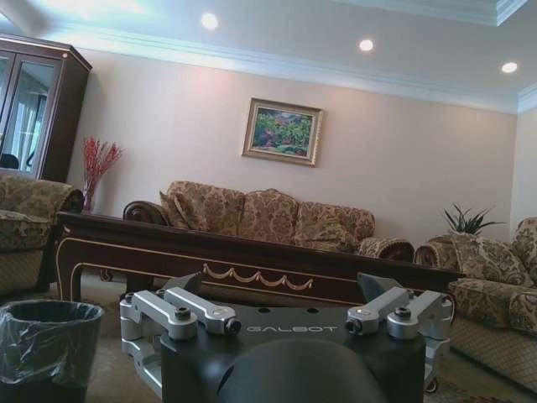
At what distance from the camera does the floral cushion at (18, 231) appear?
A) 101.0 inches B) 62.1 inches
B)
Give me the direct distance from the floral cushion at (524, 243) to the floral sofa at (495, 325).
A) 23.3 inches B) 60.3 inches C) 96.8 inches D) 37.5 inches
D)
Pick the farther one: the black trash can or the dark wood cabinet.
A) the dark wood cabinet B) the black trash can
A)
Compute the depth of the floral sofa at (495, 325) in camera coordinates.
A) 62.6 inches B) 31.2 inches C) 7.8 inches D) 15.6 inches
A)
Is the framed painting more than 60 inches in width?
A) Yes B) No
B)
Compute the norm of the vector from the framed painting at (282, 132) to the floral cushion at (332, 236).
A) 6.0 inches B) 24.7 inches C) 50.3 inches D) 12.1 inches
C)
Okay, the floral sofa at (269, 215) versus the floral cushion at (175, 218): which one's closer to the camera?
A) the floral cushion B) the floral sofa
A)
